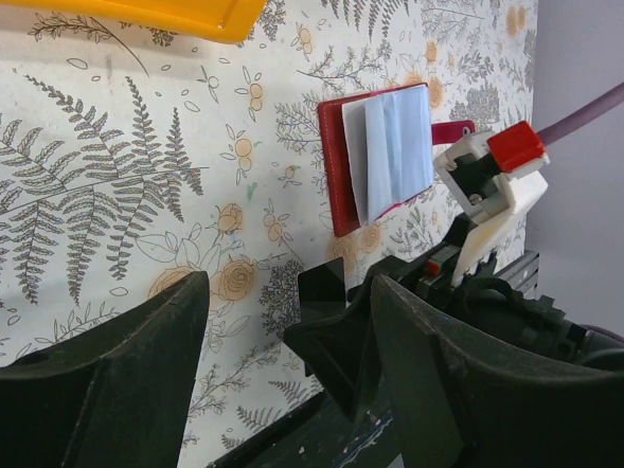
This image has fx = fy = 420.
| camera depth of the point at (539,142) | 7 inches. |
| straight-line distance the point at (146,284) to the point at (423,118) | 12 inches. |
| the point at (97,309)–the point at (515,149) distance | 8 inches. |
| the point at (146,284) range from camera | 9 inches. |
| the point at (539,142) ↔ the point at (373,83) distance | 8 inches. |
| the point at (423,118) depth from viewpoint | 15 inches. |
